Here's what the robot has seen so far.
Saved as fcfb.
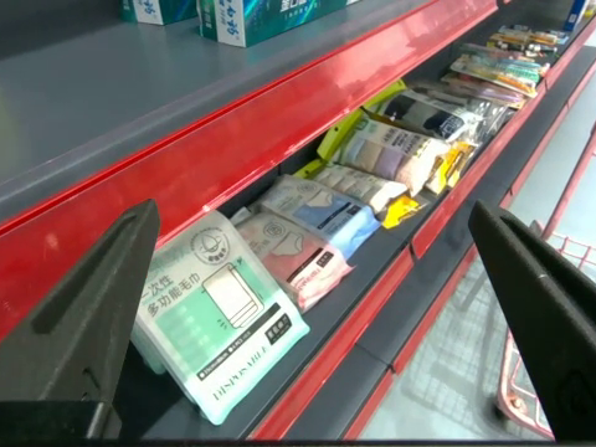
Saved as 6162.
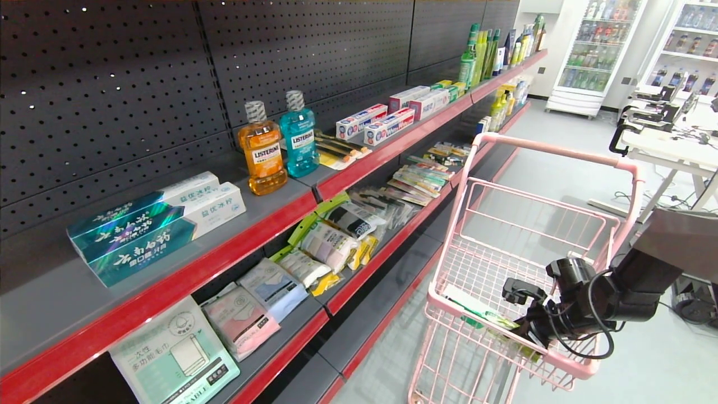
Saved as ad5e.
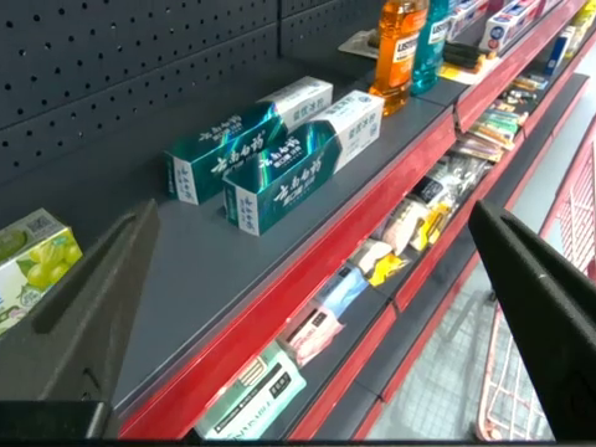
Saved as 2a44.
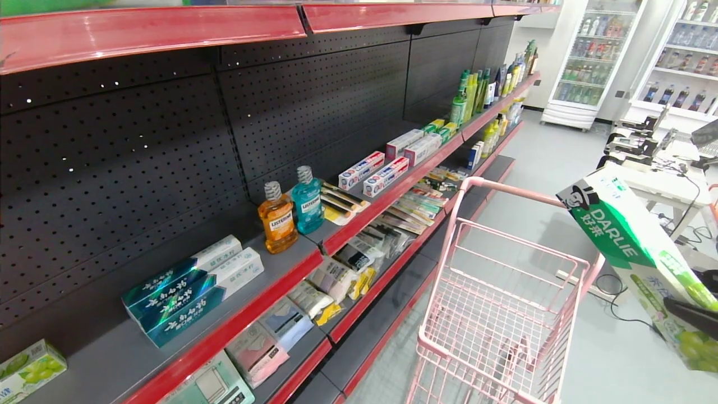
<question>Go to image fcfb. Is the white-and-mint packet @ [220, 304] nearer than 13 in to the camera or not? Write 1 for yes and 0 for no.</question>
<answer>0</answer>
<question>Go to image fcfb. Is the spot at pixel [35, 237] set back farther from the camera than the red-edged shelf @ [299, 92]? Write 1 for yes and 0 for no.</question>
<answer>0</answer>
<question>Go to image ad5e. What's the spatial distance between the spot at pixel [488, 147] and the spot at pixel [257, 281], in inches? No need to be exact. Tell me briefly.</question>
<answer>Around 43 in, point to point.</answer>
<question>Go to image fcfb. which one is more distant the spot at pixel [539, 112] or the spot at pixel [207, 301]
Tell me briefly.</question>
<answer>Farther: the spot at pixel [539, 112]</answer>
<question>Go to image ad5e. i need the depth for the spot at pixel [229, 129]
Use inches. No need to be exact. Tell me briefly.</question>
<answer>Estimated at 16 in.</answer>
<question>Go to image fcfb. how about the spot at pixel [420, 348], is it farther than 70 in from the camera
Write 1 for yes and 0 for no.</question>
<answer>0</answer>
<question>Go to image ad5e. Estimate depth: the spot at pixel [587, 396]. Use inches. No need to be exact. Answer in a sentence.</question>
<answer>It's 3 in away.</answer>
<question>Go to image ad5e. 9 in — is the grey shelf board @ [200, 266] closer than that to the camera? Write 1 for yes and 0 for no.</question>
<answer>0</answer>
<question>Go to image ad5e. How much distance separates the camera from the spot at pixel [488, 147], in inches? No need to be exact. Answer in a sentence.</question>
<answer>It's 47 in away.</answer>
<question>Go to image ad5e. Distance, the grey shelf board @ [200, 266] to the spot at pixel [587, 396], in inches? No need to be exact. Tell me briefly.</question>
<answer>Roughly 11 in in a straight line.</answer>
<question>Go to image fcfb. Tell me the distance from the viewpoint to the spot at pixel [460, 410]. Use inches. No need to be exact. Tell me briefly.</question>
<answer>Looks like 40 in.</answer>
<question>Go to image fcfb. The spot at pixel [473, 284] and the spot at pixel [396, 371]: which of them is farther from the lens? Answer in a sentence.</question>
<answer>The spot at pixel [473, 284] is deeper.</answer>
